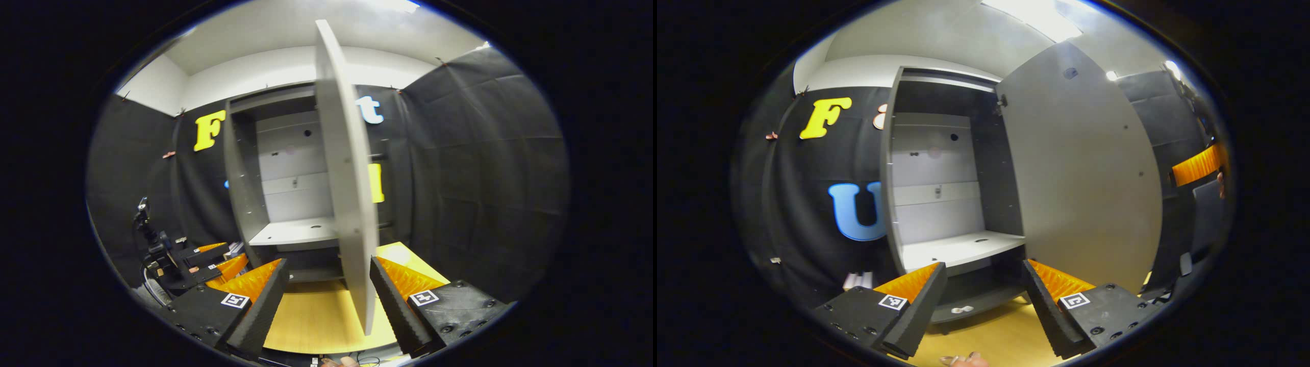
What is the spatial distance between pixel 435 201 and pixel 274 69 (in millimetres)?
1653

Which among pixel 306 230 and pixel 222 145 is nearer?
pixel 306 230

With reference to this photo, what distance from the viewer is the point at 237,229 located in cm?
80.8

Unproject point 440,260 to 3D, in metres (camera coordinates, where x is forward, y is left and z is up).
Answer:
(0.797, -0.755, -0.547)

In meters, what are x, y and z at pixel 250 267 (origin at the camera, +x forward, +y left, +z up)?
(0.597, 0.347, -0.412)

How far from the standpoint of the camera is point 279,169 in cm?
74.4

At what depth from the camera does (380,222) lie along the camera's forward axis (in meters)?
1.06

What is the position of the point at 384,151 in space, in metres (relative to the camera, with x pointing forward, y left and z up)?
(1.051, -0.392, 0.281)

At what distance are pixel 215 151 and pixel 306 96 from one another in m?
0.71

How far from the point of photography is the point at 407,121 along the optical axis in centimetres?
105.4

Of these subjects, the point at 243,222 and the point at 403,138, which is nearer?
the point at 243,222

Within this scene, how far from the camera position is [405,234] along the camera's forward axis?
3.511ft

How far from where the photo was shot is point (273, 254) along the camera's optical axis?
733mm

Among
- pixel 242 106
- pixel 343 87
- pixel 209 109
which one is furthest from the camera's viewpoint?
pixel 209 109

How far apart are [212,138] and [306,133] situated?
2.133 feet

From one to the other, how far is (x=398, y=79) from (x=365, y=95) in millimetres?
518

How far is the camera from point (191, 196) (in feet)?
2.58

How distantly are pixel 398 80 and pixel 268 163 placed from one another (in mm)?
1438

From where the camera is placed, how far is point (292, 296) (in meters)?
0.53

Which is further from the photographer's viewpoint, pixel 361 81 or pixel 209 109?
pixel 361 81

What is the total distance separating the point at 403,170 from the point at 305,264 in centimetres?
91.7

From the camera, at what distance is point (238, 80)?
0.89m

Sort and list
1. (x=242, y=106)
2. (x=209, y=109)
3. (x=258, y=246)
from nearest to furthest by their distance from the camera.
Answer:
(x=242, y=106) → (x=258, y=246) → (x=209, y=109)
